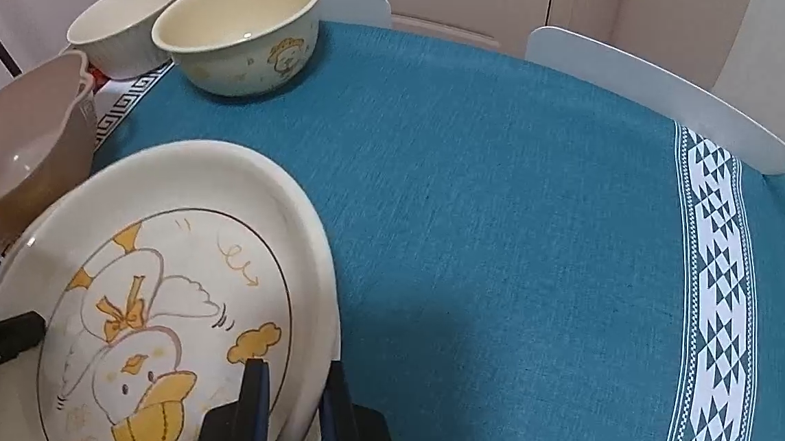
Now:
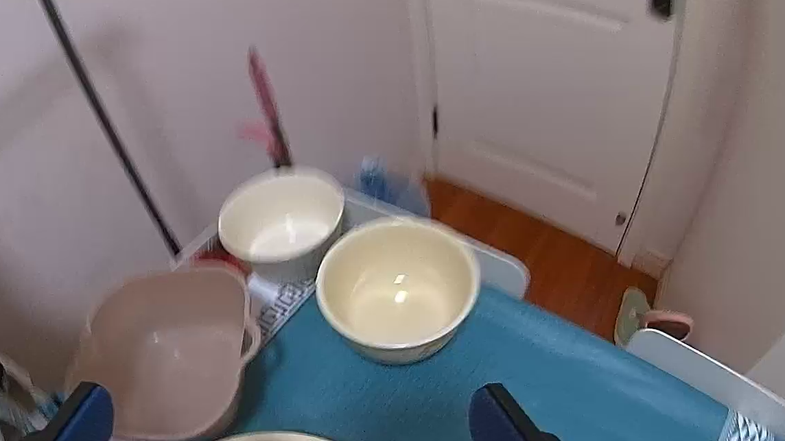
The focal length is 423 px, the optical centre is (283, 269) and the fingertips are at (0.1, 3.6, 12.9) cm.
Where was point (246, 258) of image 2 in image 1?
[90, 47]
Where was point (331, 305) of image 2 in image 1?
[168, 42]
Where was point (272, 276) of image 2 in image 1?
[127, 74]
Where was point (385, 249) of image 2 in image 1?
out of view
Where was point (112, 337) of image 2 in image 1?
out of view
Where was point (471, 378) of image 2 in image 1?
[341, 98]
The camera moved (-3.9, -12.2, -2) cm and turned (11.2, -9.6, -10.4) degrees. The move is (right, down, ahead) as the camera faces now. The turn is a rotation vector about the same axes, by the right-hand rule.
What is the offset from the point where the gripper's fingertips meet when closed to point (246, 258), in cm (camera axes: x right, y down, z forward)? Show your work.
Same point in image 1: (90, 47)
Lens distortion: too large to triangulate
Depth by eye ~ 33.7 cm
Right of the camera = (x - centre x) * depth / focal length = (246 - 283) * 33.7 / 423 = -2.9 cm
Down from the camera = (y - centre y) * depth / focal length = (258 - 269) * 33.7 / 423 = -0.9 cm
Offset = (right, down, depth) - fingertips = (-2.9, -0.9, 33.7) - (0.1, 3.6, 12.9) = (-3.0, -4.5, 20.8) cm
Between the fingers? no
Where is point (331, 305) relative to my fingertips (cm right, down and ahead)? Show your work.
Same point in image 1: (168, 42)
Lens distortion: too large to triangulate
Depth by eye ~ 29.3 cm
Right of the camera = (x - centre x) * depth / focal length = (331 - 283) * 29.3 / 423 = 3.3 cm
Down from the camera = (y - centre y) * depth / focal length = (305 - 269) * 29.3 / 423 = 2.5 cm
Offset = (right, down, depth) - fingertips = (3.3, 2.5, 29.3) - (0.1, 3.6, 12.9) = (3.2, -1.1, 16.4) cm
Between the fingers? no
